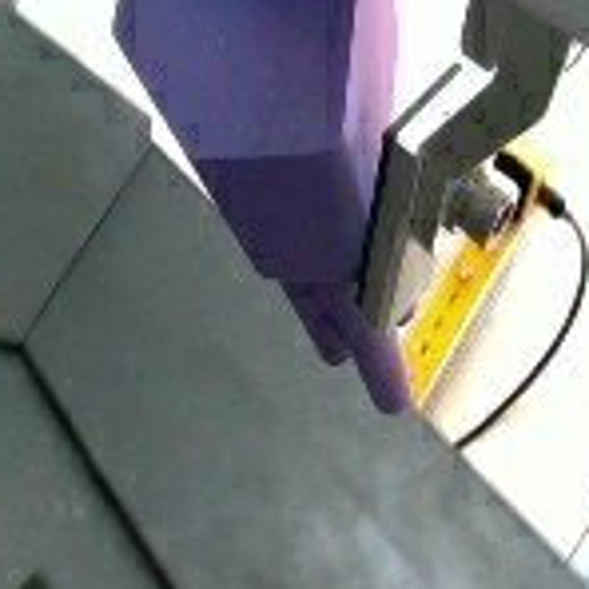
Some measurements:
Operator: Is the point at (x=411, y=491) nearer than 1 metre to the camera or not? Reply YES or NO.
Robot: YES
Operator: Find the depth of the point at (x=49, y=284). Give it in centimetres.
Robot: 49.1 centimetres
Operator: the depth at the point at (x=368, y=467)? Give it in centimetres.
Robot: 42.8 centimetres
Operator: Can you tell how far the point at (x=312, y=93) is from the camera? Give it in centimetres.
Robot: 10.8 centimetres
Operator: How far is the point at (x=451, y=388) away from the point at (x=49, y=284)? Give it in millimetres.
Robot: 347 millimetres
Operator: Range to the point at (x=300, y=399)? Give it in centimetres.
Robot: 45.5 centimetres
